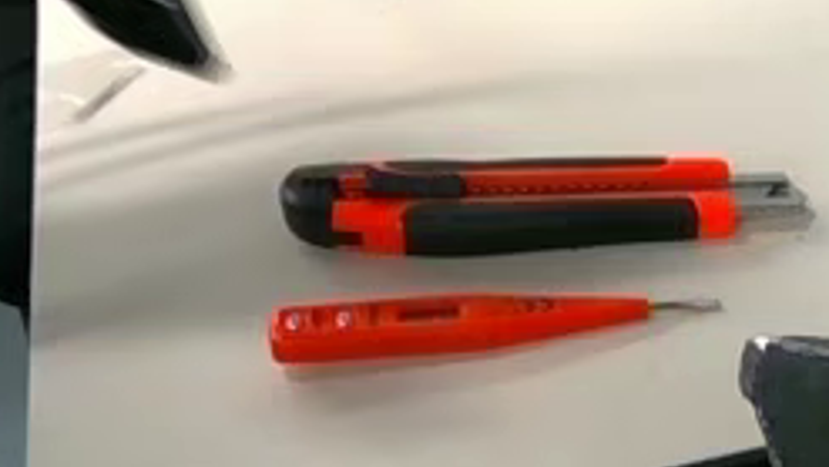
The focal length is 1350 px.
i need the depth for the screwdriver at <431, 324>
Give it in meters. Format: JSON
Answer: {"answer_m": 0.361}
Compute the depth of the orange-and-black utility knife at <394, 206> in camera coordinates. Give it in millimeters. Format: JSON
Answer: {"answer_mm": 397}
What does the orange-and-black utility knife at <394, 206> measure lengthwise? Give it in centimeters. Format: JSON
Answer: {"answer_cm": 14.8}
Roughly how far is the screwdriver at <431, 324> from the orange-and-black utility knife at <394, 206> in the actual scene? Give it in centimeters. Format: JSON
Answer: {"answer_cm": 5.1}
